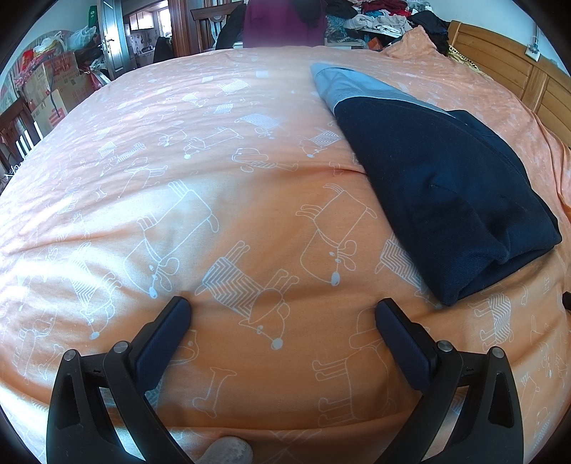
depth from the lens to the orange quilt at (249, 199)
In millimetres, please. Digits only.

133

